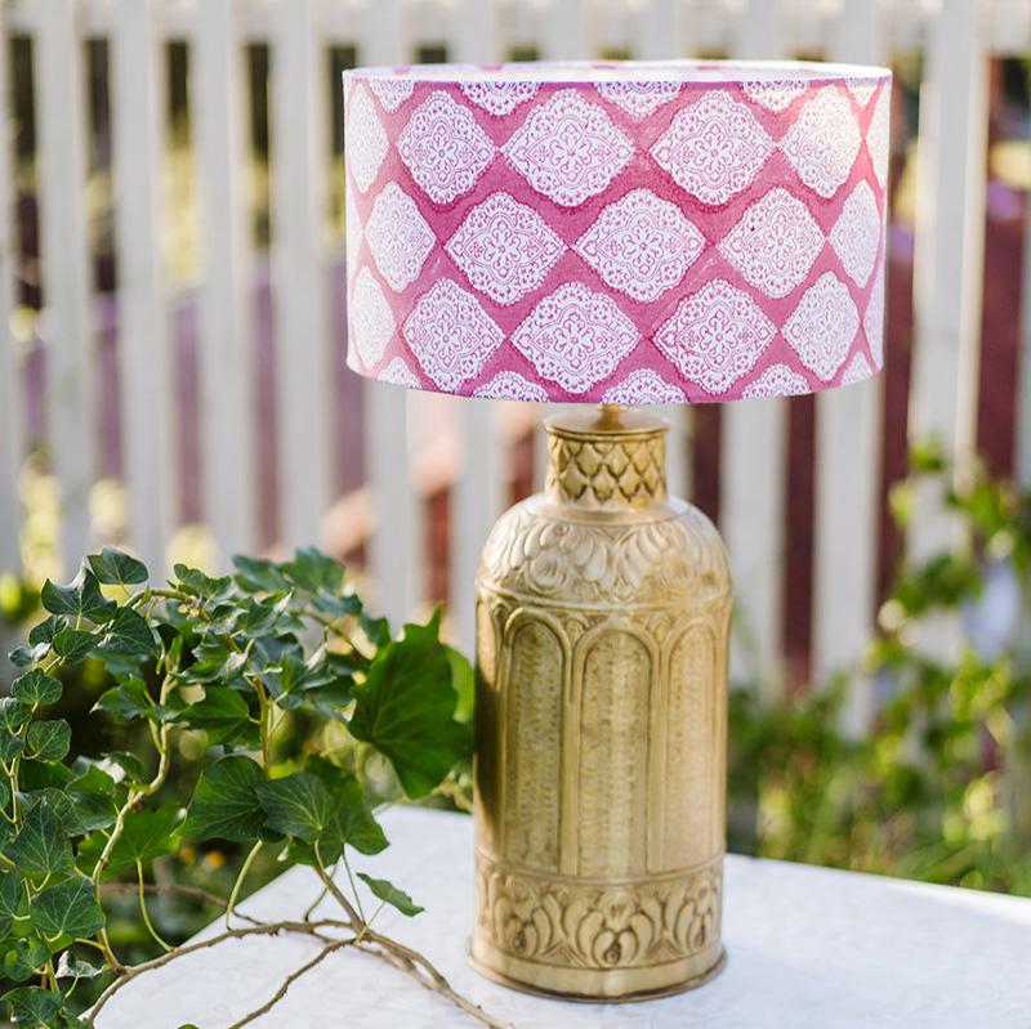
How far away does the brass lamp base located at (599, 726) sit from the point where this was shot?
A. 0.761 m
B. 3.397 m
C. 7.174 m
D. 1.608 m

D

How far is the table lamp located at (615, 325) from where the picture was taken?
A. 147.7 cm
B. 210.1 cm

A

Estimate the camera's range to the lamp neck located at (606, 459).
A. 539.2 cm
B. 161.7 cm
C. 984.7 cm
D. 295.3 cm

B

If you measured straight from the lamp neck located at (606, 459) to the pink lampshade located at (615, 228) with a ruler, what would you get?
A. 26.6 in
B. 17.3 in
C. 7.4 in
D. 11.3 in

C

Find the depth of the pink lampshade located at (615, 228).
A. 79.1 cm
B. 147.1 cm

B

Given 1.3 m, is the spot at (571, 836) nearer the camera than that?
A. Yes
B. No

B

